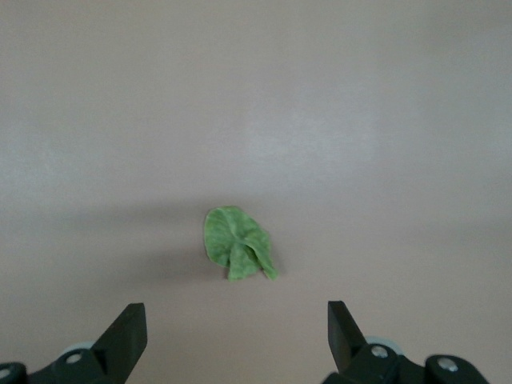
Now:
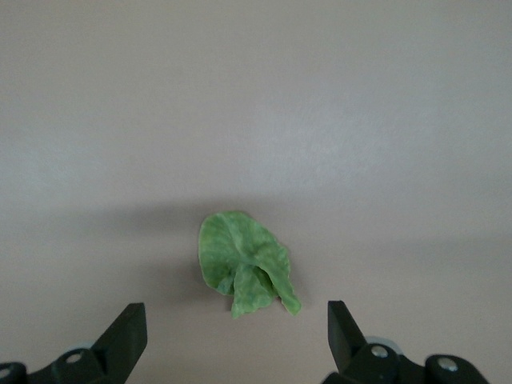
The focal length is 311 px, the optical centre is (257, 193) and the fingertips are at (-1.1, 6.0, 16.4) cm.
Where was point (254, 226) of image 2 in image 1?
[244, 217]
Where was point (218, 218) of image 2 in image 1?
[219, 211]
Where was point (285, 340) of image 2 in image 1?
[266, 299]
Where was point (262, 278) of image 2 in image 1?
[249, 253]
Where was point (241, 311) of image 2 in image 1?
[235, 277]
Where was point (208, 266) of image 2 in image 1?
[210, 245]
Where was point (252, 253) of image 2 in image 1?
[242, 236]
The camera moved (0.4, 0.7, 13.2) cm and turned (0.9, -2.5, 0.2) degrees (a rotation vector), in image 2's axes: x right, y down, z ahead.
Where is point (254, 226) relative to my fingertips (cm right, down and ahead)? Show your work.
Same point in image 1: (244, 217)
Lens distortion: small
Without the rotation = (244, 217) rotated by (-0.9, 2.5, -0.2) degrees = (258, 222)
Shift in x = 258 − 254 = 4 px, too small to triangulate
Depth by eye ≈ 34.1 cm
Right of the camera = (x − centre x) × depth / focal length = (254 − 257) × 34.1 / 311 = -0.3 cm
Down from the camera = (y − centre y) × depth / focal length = (226 − 193) × 34.1 / 311 = 3.6 cm
From the fingertips = (right, down, depth) − fingertips = (-0.3, 3.6, 34.1) − (-1.1, 6.0, 16.4) = (0.8, -2.4, 17.7) cm
Would the fingertips close on that exact spot? no
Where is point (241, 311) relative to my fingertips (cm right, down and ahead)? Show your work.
Same point in image 1: (235, 277)
Lens distortion: small
Without the rotation = (235, 277) rotated by (-0.9, 2.5, -0.2) degrees = (249, 282)
Shift in y = 282 − 311 = -29 px
Pixels from centre = 282 − 193 = 89 px
Depth = (focal length × move down − pixels from centre × move ahead) / shift = (311 × 0.7 − 89 × 13.2) / (-29) = (217.7 − 1174.8) / (-29) = -957.1 / (-29) = 33.0 cm
Right of the camera ≈ -1.8 cm
Down from the camera ≈ 12.7 cm
From the fingertips = (right, down, depth) − fingertips = (-1.8, 12.7, 33.0) − (-1.1, 6.0, 16.4) = (-0.7, 6.7, 16.6) cm
Would the fingertips close on that exact spot? no
